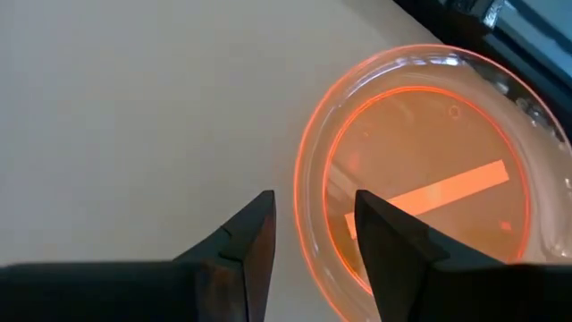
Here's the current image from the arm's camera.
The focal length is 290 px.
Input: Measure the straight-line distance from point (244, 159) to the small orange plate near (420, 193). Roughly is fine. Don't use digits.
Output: ninety-three millimetres
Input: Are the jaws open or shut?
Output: Open
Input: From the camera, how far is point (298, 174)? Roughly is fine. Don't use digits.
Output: one hundred forty-four millimetres
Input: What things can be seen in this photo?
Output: Black gripper fingers, a see-through round dish-like item with orange edges, a dark object, a pale surface
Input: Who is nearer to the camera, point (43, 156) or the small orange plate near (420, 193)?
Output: point (43, 156)
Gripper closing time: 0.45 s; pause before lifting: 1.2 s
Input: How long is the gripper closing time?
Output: The gripper closing time is 0.45 s.
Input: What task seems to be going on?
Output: Reaching to grasp the round item
